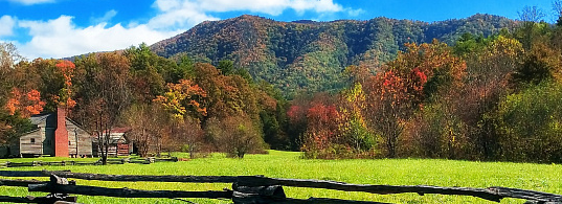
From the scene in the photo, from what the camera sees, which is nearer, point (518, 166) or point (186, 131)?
point (518, 166)

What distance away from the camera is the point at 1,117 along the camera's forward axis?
39.4m

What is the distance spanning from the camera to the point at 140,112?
49979mm

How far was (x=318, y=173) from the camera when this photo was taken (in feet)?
70.4

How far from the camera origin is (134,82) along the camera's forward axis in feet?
208

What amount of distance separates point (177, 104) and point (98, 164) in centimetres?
3142

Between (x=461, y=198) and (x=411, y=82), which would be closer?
(x=461, y=198)

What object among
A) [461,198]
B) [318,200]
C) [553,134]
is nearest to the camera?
[318,200]

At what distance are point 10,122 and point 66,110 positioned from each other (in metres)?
24.7

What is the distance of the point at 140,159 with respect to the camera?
44777 mm

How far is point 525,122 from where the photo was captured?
32.9 m

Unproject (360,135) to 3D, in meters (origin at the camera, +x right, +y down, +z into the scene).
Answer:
(7.05, 3.02, 42.53)

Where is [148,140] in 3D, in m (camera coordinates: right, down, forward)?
(-14.85, 4.32, 50.39)

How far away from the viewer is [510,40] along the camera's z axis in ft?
163

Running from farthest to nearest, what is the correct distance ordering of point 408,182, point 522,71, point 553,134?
point 522,71, point 553,134, point 408,182

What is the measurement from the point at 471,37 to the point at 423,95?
34262mm

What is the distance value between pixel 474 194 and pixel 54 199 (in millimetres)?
7407

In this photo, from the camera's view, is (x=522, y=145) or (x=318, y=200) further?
(x=522, y=145)

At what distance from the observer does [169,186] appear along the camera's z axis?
16920 mm

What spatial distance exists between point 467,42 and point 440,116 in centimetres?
3373

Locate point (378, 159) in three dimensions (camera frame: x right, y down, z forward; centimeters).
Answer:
(718, 431, 3546)

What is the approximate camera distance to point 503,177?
60.2ft

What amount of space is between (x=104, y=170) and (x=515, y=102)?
2836 centimetres
